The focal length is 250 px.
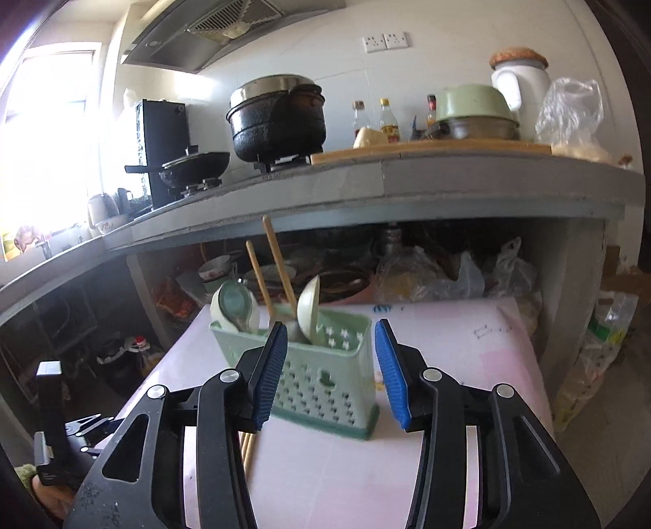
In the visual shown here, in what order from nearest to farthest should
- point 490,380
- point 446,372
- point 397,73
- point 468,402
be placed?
point 468,402 → point 490,380 → point 446,372 → point 397,73

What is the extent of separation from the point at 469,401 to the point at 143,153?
1.348 metres

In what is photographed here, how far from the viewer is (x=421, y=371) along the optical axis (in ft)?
0.254

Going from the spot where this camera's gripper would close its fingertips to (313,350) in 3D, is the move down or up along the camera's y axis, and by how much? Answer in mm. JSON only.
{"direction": "down", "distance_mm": 35}

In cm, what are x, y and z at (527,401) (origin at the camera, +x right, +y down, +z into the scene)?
(24.9, 17.1, 21.1)

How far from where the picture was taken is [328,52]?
74.7 centimetres

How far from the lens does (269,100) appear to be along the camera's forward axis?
502 millimetres

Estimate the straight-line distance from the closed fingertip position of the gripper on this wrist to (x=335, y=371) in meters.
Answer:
0.095

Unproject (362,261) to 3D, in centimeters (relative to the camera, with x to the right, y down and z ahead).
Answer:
(10.7, -2.2, 90.3)

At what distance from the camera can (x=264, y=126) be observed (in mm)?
528

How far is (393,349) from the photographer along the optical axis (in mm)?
93

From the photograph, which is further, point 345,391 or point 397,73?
point 397,73

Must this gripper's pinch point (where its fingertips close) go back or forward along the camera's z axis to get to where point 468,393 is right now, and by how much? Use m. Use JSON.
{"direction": "back", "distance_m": 0.061}

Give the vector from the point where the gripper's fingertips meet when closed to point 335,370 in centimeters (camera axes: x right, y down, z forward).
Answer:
(0.1, 5.3, 7.6)

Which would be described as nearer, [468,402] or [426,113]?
[468,402]

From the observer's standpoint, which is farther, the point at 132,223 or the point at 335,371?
the point at 132,223

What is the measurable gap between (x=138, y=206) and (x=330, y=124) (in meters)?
1.234

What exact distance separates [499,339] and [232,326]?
0.406m

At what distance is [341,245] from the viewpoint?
2.912 ft

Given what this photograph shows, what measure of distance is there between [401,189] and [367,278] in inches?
16.69

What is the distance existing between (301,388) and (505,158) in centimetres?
42.2

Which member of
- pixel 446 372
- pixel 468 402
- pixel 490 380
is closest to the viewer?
pixel 468 402

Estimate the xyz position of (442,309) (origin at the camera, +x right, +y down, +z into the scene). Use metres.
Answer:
(0.216, 0.082, 0.457)

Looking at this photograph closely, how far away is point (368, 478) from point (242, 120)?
74.6 centimetres

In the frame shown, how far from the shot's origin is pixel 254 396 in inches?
2.79

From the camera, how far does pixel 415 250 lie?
22.43 inches

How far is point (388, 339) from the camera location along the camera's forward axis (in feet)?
0.328
